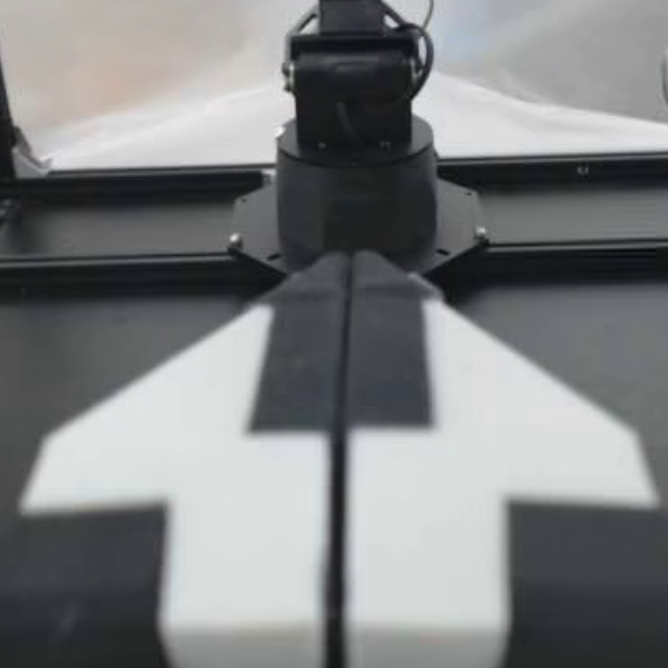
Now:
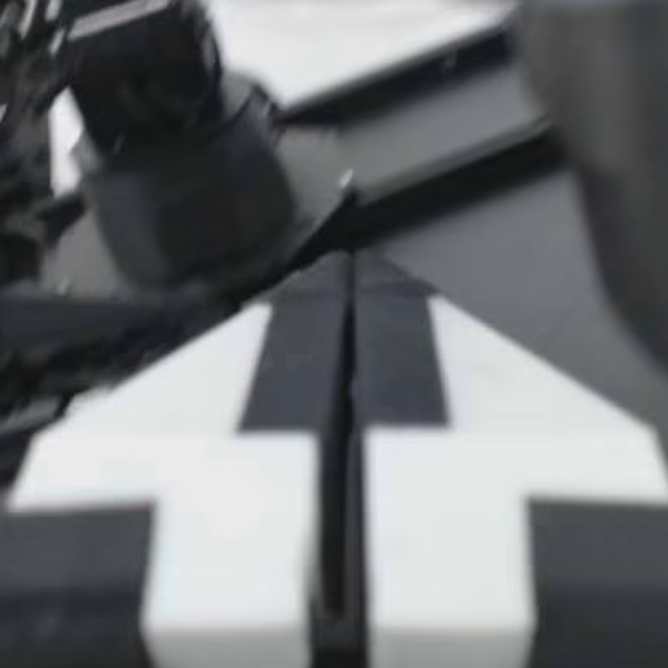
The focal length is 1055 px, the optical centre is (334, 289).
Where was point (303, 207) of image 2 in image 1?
[441, 240]
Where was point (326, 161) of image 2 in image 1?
[467, 211]
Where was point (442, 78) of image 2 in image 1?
[572, 181]
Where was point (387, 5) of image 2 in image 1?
[542, 108]
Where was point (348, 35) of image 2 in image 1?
[501, 122]
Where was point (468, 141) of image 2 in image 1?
[582, 236]
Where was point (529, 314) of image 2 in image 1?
[599, 379]
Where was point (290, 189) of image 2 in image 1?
[433, 227]
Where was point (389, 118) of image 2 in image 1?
[520, 199]
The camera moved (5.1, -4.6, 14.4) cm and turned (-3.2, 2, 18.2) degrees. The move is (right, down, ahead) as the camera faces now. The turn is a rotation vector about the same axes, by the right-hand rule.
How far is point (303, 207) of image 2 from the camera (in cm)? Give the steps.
Same point in image 1: (441, 240)
Lens distortion: small
With the camera's turn undone = (441, 240) rotated by (3.2, -2, -18.2) degrees = (375, 157)
Disparity in x = 375 - 303 = 72 px
Pixels from centre = 375 - 334 = 41 px
Depth = (focal length × move right - pixels from centre × move ahead) / disparity = (1055 × 5.1 - 41 × 14.4) / 72 = (5380.5 - 590.4) / 72 = 4790.1 / 72 = 66.5 cm
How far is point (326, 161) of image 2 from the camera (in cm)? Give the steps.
Same point in image 1: (467, 211)
Lens distortion: small
With the camera's turn undone = (467, 211) rotated by (3.2, -2, -18.2) degrees = (391, 121)
Disparity in x = 391 - 326 = 65 px
Pixels from centre = 391 - 334 = 57 px
Depth = (focal length × move right - pixels from centre × move ahead) / disparity = (1055 × 5.1 - 57 × 14.4) / 65 = (5380.5 - 820.8) / 65 = 4559.7 / 65 = 70.1 cm
